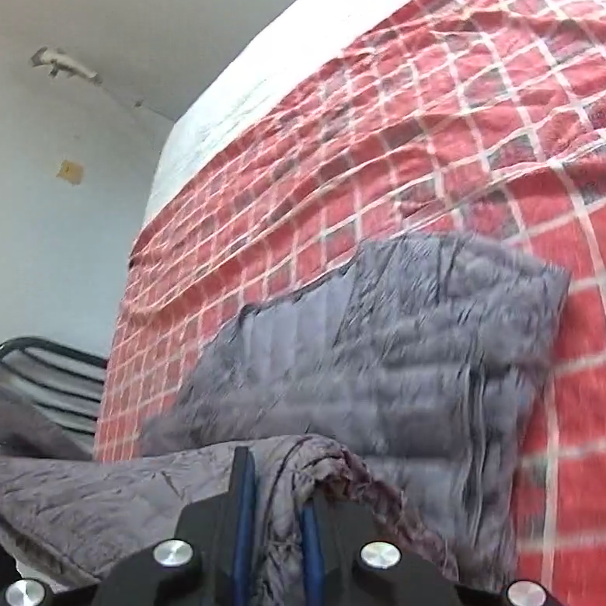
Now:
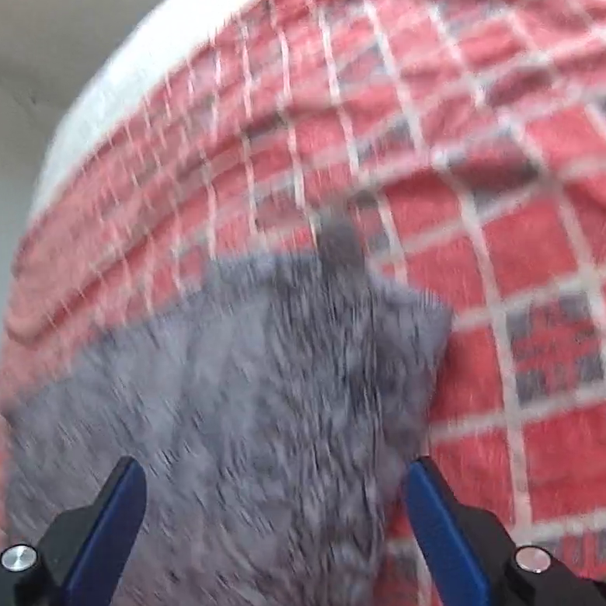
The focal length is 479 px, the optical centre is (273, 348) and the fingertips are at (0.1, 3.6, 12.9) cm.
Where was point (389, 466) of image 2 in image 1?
[525, 392]
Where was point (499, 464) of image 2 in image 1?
out of view
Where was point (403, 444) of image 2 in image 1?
[536, 376]
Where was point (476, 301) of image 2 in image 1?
[587, 270]
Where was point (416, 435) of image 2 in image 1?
[545, 369]
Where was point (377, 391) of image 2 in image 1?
[514, 336]
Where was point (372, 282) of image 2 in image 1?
[508, 255]
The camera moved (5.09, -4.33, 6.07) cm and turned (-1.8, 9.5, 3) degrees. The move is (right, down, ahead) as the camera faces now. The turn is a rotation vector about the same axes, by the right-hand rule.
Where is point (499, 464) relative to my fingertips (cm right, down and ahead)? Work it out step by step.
Match in image 1: out of view, so can't triangulate
Depth: about 18.6 cm
Right of the camera: about 9.8 cm
Down from the camera: about 5.0 cm
From the fingertips = (right, down, depth) - fingertips = (9.8, 5.0, 18.6) - (0.1, 3.6, 12.9) = (9.7, 1.4, 5.7) cm
Would closing now pinch that exact spot? no
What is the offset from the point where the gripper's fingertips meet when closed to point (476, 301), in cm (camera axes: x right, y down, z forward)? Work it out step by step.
Match in image 1: (587, 270)
Lens distortion: too large to triangulate
Depth: about 21.3 cm
Right of the camera: about 9.7 cm
Down from the camera: about -2.3 cm
From the fingertips = (right, down, depth) - fingertips = (9.7, -2.3, 21.3) - (0.1, 3.6, 12.9) = (9.6, -5.9, 8.4) cm
Would closing now pinch that exact spot? no
